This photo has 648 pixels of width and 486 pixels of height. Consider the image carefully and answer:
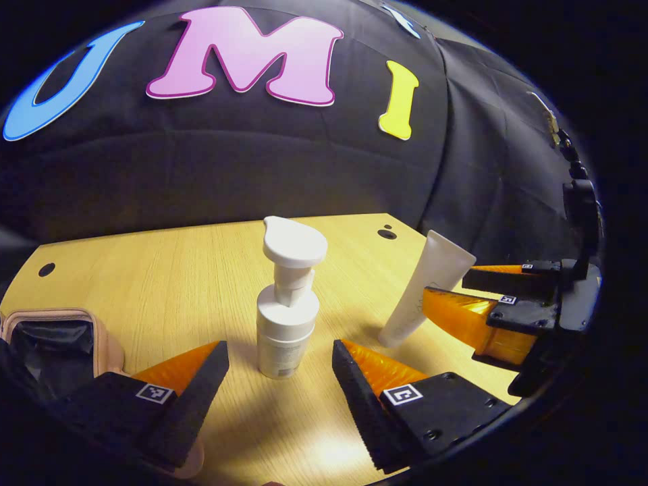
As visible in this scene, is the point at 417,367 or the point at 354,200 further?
the point at 354,200

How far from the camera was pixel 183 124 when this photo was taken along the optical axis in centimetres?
26.1

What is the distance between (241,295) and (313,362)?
147mm

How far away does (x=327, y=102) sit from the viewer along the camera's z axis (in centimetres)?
36.4

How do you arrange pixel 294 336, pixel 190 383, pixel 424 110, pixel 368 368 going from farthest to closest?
1. pixel 424 110
2. pixel 294 336
3. pixel 368 368
4. pixel 190 383

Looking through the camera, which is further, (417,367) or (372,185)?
(372,185)

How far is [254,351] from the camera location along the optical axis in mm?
214

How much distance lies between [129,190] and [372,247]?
0.54 meters

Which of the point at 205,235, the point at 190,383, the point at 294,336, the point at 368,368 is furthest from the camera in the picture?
the point at 205,235

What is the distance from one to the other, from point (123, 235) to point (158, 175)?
0.19 metres

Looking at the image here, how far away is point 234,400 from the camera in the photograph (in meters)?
0.15

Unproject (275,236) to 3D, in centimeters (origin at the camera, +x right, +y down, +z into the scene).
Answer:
(-2.4, -0.4, 10.8)

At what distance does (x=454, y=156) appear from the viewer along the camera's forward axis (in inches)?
27.08

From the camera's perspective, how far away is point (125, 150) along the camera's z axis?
0.22 m

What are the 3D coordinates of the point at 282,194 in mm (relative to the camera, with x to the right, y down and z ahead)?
(-92, -127, 482)

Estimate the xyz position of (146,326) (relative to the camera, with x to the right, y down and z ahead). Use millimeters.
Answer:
(-220, 123, 189)

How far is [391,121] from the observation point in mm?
476

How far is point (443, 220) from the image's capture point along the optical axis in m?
0.82

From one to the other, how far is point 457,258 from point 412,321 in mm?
98

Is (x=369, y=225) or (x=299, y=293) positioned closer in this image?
(x=299, y=293)

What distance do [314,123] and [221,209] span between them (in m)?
0.29

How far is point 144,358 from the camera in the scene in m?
0.15

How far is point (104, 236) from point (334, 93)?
0.63 metres
